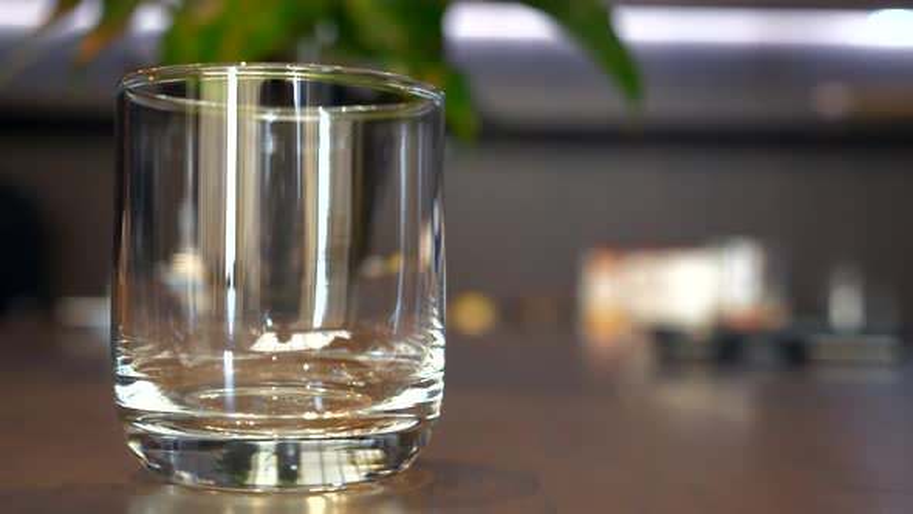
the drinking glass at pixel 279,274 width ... 76mm
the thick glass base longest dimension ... 62mm
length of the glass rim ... 77mm
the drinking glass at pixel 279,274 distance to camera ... 378mm
